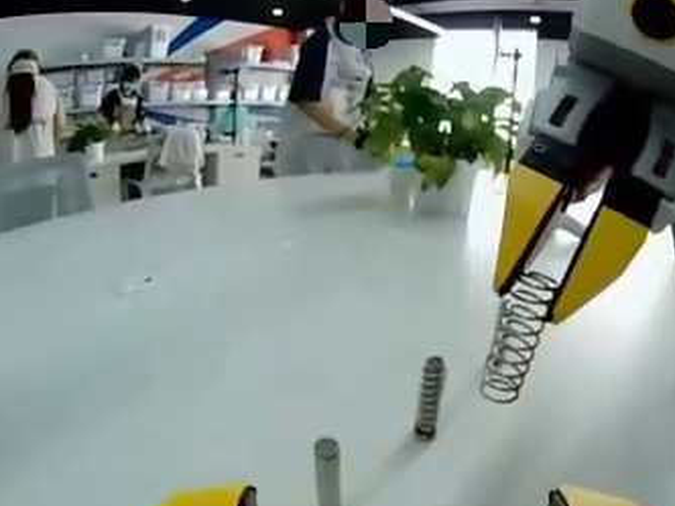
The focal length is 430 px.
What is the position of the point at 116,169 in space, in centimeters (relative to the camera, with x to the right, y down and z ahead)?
(-148.5, -57.0, 257.4)

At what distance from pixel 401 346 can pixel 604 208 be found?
26.6 cm

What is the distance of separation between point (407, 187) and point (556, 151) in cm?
83.5

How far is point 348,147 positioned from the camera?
158.9 centimetres

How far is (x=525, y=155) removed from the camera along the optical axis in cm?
15.2

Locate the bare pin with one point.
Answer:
(326, 482)

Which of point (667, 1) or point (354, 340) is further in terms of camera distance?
point (354, 340)

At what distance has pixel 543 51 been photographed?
4.47m

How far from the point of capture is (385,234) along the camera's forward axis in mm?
743

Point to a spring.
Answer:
(519, 340)

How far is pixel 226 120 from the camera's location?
13.296ft

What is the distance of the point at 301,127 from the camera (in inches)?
61.73

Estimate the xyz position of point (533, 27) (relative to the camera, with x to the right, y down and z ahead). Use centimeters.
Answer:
(233.2, -295.8, 453.2)

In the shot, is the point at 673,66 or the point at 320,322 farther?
the point at 320,322

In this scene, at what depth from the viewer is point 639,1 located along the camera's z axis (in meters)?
0.12

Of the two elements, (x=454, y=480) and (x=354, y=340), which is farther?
(x=354, y=340)

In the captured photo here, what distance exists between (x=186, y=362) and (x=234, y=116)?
3971 millimetres

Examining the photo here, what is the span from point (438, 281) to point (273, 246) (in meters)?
0.27

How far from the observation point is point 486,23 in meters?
4.97
